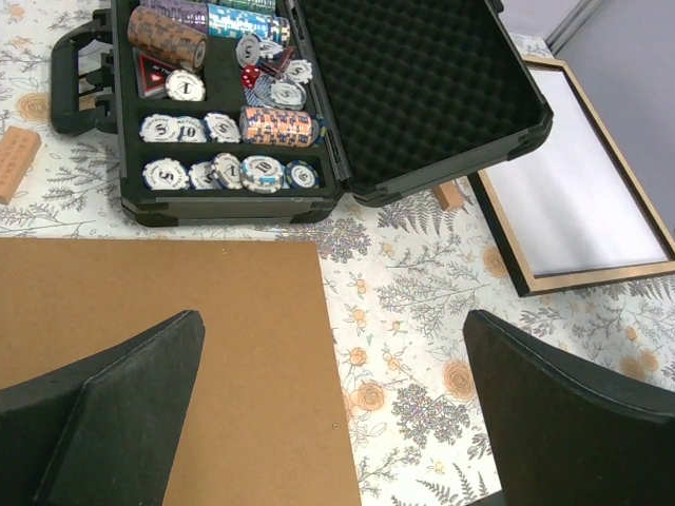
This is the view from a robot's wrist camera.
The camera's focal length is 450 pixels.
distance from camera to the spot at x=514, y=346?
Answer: 108 mm
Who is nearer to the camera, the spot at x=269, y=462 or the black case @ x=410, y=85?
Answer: the spot at x=269, y=462
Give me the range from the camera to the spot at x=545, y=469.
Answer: 91 mm
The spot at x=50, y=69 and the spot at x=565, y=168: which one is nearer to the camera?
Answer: the spot at x=50, y=69
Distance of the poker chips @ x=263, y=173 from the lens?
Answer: 435 mm
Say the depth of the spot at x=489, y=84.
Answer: 462 mm
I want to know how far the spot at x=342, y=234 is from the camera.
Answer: 504 mm
